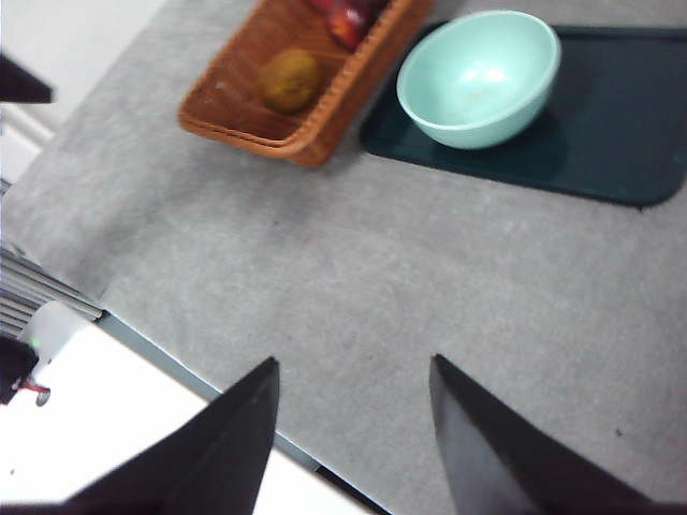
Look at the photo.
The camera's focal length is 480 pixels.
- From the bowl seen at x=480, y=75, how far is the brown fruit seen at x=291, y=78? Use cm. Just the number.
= 18.1
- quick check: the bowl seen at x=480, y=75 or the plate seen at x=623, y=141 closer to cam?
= plate
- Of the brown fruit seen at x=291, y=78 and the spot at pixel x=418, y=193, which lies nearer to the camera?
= spot at pixel x=418, y=193
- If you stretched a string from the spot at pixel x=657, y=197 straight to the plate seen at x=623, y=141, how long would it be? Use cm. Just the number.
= 5.5
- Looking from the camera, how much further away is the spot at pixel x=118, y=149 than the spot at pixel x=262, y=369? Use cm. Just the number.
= 52.3
